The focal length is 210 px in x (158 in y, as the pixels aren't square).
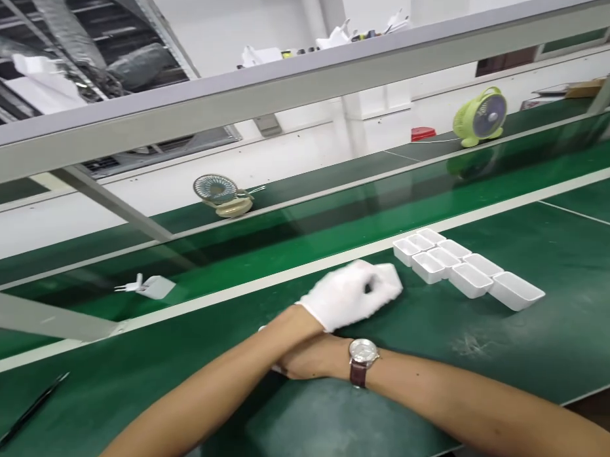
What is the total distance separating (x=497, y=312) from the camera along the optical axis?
29.7 centimetres

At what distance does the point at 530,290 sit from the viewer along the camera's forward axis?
0.864 ft

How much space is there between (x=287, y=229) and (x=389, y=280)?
690 millimetres

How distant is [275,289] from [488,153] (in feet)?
4.222

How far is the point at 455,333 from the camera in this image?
0.950 ft

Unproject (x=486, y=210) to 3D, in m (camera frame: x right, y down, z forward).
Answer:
(0.476, -0.061, 0.480)

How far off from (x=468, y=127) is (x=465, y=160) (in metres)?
0.223

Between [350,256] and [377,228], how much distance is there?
0.156 metres

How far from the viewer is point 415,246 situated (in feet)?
1.367

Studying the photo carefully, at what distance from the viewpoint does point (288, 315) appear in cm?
28.7

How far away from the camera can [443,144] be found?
113.7cm

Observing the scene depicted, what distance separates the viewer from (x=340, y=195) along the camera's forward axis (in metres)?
2.088

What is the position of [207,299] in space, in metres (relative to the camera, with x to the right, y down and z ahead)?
(-0.222, 0.217, 0.511)

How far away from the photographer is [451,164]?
0.980m

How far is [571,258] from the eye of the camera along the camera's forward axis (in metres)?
0.331

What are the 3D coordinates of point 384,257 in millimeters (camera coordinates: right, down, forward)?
(187, 92, 464)
